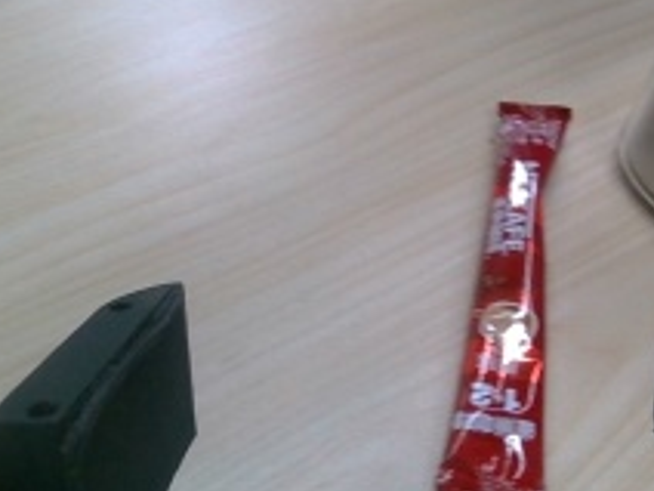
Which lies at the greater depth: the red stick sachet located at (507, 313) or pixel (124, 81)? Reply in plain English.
Of the red stick sachet located at (507, 313) and pixel (124, 81), the more distant from the viewpoint is pixel (124, 81).

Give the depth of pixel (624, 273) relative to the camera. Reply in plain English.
By my estimate, pixel (624, 273) is 21.5 cm from the camera.

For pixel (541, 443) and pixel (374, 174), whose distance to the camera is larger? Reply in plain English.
Comparing pixel (374, 174) and pixel (541, 443), the more distant object is pixel (374, 174).

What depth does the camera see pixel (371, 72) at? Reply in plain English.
From where the picture was taken, pixel (371, 72) is about 26.9 cm away.

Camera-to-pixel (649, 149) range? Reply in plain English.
The distance between the camera and pixel (649, 149) comes out to 22.2 cm.

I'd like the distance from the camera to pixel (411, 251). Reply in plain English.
Measured from the camera, pixel (411, 251) is 21.5 cm away.

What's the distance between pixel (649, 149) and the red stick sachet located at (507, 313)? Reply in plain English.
Measured in 3D, the distance from pixel (649, 149) to the red stick sachet located at (507, 313) is 8.0 cm.

